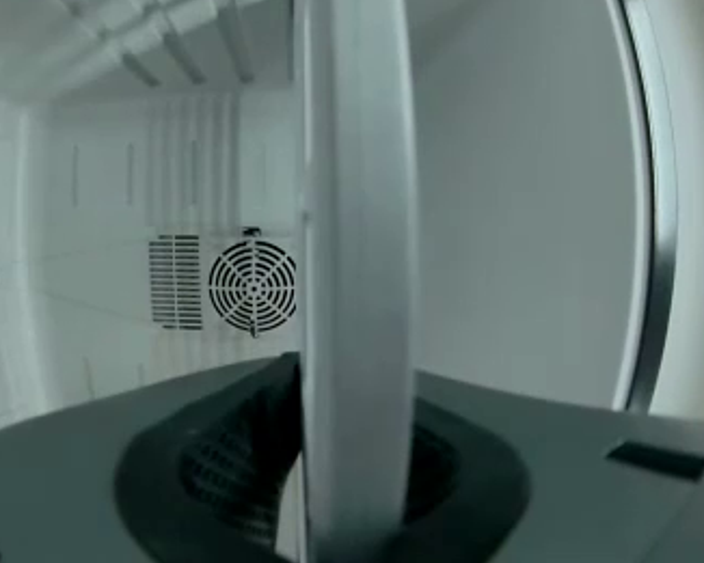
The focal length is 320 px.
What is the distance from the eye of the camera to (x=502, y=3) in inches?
4.77

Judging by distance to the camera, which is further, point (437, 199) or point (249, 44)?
point (437, 199)

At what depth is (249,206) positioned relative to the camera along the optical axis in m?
0.266

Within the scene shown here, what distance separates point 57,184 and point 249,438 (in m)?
0.311

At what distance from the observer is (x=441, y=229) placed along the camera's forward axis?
0.757 feet

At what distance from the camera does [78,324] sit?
0.867 ft

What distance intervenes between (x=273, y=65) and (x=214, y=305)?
208mm

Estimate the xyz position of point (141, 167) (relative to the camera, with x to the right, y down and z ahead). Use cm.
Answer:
(-18.7, -9.4, 24.0)

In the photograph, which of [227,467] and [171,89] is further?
[171,89]

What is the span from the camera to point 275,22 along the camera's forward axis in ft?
0.462

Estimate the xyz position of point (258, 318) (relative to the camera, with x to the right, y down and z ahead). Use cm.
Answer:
(-8.1, 3.4, 28.4)

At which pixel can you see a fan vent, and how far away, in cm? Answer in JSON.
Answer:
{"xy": [255, 281], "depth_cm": 27.3}

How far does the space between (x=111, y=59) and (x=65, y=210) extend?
0.161 meters

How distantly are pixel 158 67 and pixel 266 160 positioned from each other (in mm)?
117

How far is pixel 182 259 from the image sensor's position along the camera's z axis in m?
0.267

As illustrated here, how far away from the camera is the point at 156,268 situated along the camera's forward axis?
26.5 cm

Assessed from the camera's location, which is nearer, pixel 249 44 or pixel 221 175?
pixel 249 44

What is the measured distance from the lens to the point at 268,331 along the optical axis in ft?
0.951

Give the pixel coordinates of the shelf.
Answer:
[348, 70]
